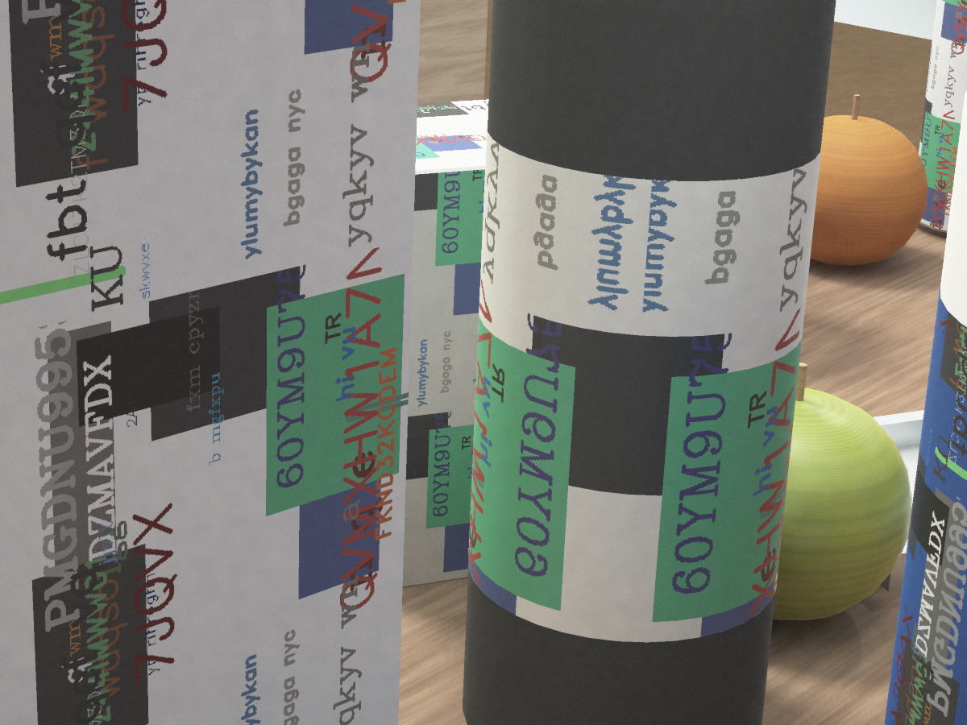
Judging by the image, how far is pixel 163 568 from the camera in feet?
1.01

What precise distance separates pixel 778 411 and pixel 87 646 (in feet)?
0.71

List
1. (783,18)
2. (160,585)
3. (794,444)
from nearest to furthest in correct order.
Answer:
(160,585)
(783,18)
(794,444)

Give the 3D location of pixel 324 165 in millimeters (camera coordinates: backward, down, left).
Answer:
(-307, -29, 23)

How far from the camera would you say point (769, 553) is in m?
0.49

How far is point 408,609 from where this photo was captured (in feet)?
1.89

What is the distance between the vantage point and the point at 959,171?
36.5 cm

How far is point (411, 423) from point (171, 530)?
0.863 ft

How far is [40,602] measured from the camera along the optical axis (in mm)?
294

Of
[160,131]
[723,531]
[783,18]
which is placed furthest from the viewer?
[723,531]

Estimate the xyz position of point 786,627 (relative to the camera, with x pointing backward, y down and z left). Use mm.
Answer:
(-575, 73, -83)

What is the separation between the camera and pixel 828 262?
869 millimetres

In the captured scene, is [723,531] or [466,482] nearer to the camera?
[723,531]

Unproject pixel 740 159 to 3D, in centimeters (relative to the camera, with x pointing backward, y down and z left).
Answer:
(-44.2, -4.3, -5.4)

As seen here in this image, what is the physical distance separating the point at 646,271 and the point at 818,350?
0.34 metres

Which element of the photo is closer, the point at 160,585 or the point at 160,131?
the point at 160,131

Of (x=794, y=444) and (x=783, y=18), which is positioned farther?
(x=794, y=444)

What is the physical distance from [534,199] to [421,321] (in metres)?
0.11

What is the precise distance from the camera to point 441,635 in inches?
22.12

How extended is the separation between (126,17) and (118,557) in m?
0.08

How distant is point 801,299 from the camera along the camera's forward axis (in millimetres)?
474

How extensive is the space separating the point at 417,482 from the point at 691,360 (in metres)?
0.14

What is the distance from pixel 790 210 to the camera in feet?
1.50
